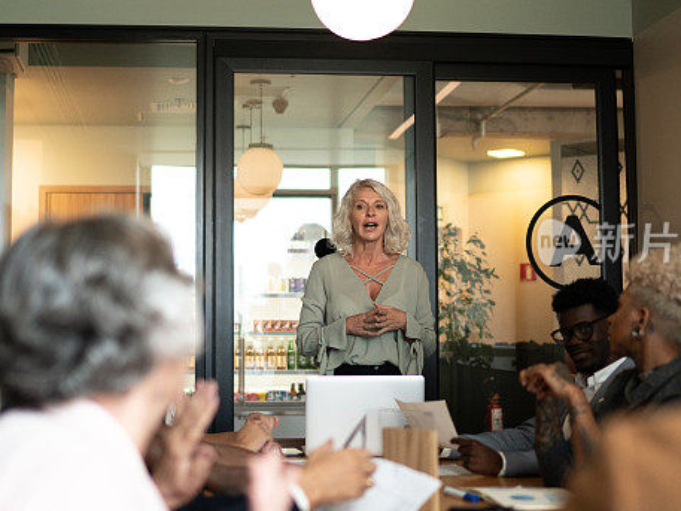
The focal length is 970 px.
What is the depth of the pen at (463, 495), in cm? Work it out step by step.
Opposite edges: (442, 490), (484, 500)
Real span across the line of sight ≈ 10.1 cm
Span in pixels = √((484 - 442)² + (500 - 490)²) = 43 px
Distance = focal length × real span / span in pixels = 970 × 10.1 / 43 = 227.8 cm
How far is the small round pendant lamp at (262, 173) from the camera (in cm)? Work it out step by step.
Opposite edges: (259, 142), (258, 197)
Real span across the line of sight ≈ 27.5 cm
Span in pixels = √((259 - 258)² + (197 - 142)²) = 55 px
Distance = focal length × real span / span in pixels = 970 × 27.5 / 55 = 485.0 cm
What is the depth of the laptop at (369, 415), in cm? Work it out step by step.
Opposite edges: (305, 399), (424, 399)
Real span across the line of sight ≈ 32.0 cm
Span in pixels = 424 - 305 = 119 px
Distance = focal length × real span / span in pixels = 970 × 32.0 / 119 = 260.8 cm
